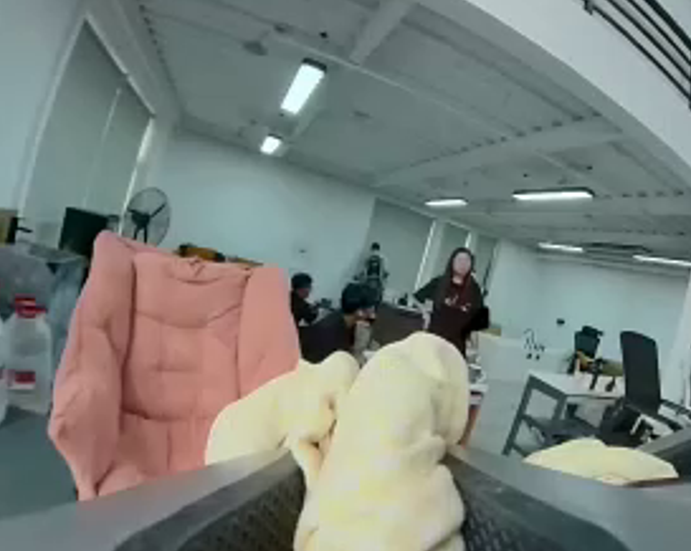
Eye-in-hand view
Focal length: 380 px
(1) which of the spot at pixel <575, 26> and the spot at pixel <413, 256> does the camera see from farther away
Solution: the spot at pixel <413, 256>
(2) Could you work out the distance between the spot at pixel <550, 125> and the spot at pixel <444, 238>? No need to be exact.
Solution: 2.8 m
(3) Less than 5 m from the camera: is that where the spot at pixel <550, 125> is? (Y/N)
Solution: Y
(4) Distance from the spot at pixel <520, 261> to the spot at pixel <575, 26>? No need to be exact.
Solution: 4.4 m
